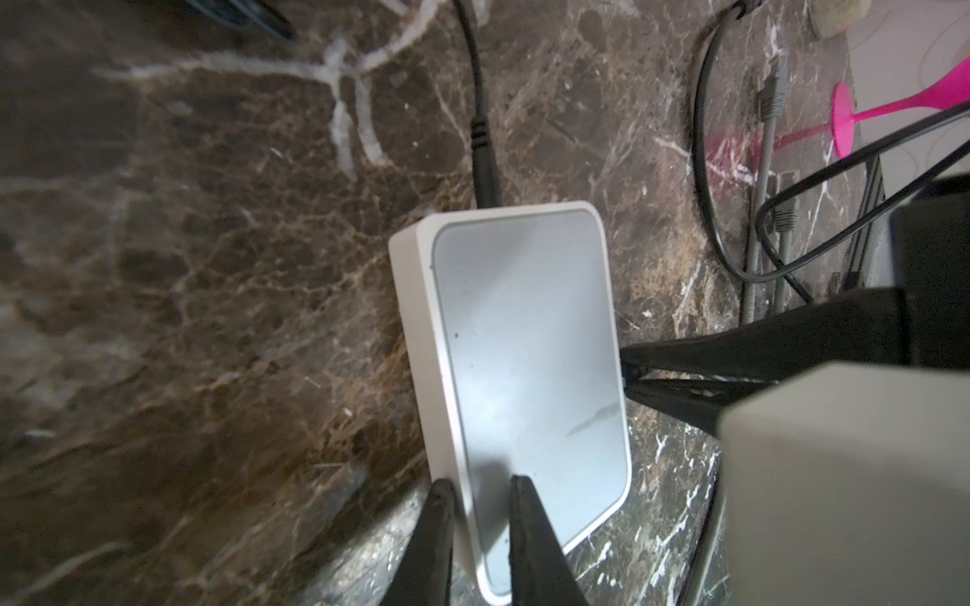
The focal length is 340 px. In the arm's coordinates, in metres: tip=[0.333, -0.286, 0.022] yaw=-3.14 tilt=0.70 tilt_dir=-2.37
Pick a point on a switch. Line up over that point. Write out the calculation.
Switch: pixel (524, 367)
Where the gripper would land: (476, 499)
Offset right in the picture ≈ 0.014 m
Offset up in the picture ≈ 0.034 m
Picture right, in the arm's axes = (cos(yaw), sin(yaw)) = (cos(-3.14), sin(-3.14)) = (-1.000, -0.002)
Picture up, in the arm's axes = (-sin(yaw), cos(yaw)) = (0.002, -1.000)
Move = offset right × picture right + offset up × picture up = 0.014 × (-1.000, -0.002) + 0.034 × (0.002, -1.000) = (-0.014, -0.034) m
Goal = tip + move = (0.333, -0.286) + (-0.014, -0.034) = (0.319, -0.320) m
Length of the move = √((-0.014)² + (-0.034)²) = 0.037 m
Lined up before the move (within 0.02 m)? 0.037 ≥ 0.02, so no
